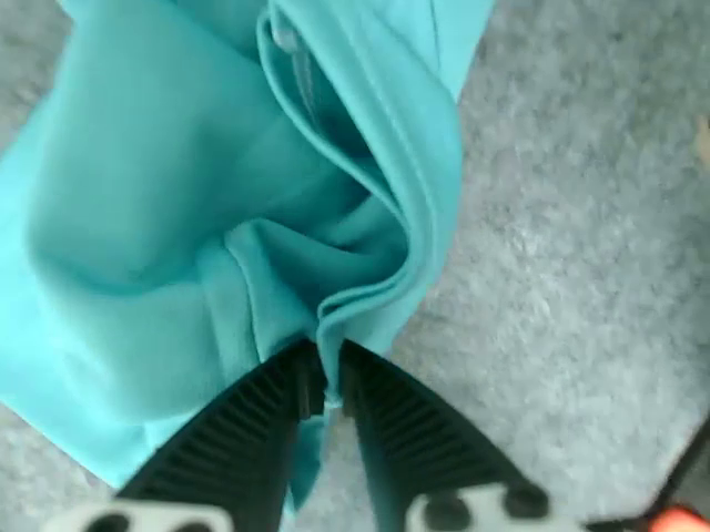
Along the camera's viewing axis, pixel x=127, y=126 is 12.9 cm out.
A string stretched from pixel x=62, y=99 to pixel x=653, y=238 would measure 17.1 cm.
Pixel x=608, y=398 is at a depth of 17.2 cm.
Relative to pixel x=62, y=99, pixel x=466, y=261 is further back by 3.1 cm.
